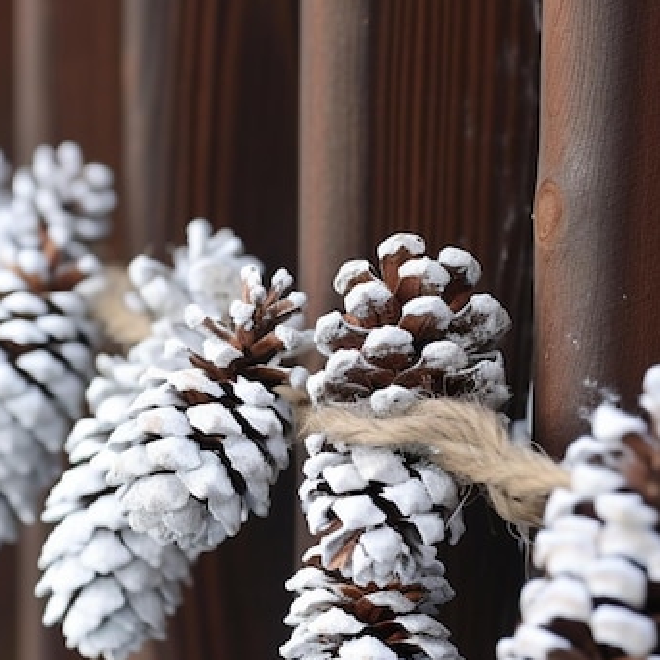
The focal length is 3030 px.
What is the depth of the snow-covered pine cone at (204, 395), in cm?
86.3
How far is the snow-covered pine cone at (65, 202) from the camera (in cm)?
105.5
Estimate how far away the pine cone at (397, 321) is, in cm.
84.5
